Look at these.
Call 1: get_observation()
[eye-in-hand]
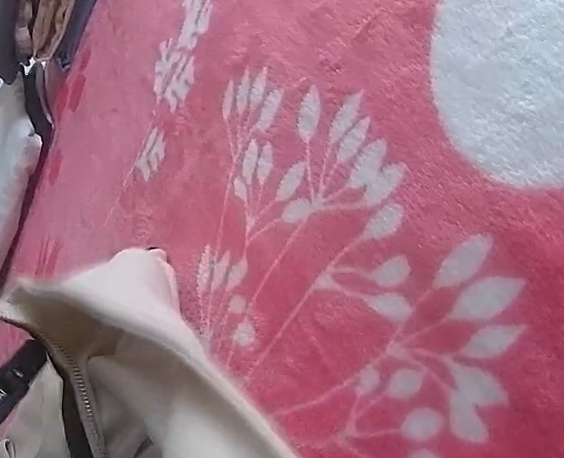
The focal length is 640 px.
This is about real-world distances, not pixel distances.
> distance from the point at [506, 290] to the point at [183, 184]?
Approximately 0.226 m
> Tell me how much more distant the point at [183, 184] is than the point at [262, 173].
Approximately 0.069 m
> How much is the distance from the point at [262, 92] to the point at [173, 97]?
Approximately 0.112 m
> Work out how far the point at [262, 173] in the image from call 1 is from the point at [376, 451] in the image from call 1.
Approximately 0.138 m
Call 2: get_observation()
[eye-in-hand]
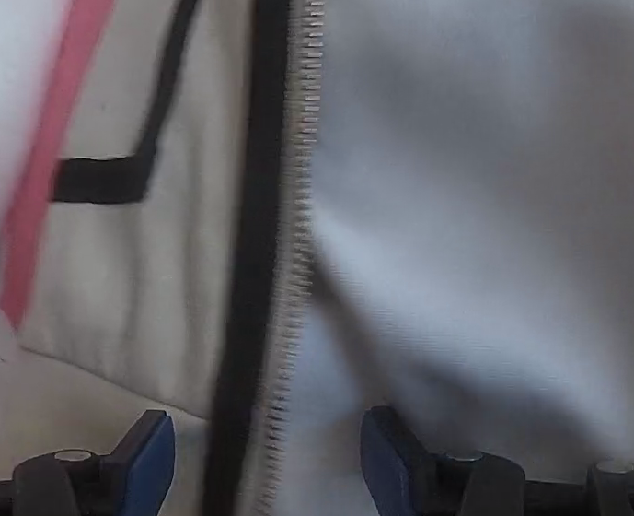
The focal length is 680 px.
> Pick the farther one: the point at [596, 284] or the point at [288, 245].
The point at [288, 245]
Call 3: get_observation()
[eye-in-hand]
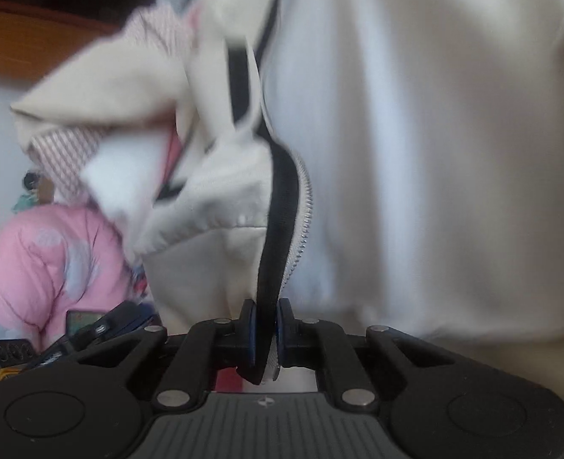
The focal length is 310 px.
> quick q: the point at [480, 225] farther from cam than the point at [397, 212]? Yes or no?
No
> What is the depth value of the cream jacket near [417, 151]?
Approximately 0.123 m
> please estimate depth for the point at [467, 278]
Approximately 0.099 m
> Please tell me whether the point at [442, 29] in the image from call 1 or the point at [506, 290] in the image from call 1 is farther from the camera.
The point at [442, 29] in the image from call 1
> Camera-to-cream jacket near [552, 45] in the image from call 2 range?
Approximately 0.126 m
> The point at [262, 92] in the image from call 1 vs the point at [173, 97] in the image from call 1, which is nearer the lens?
The point at [262, 92] in the image from call 1
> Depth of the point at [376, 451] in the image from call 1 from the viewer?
Approximately 0.200 m
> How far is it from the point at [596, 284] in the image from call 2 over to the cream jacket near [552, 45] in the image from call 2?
Approximately 0.047 m
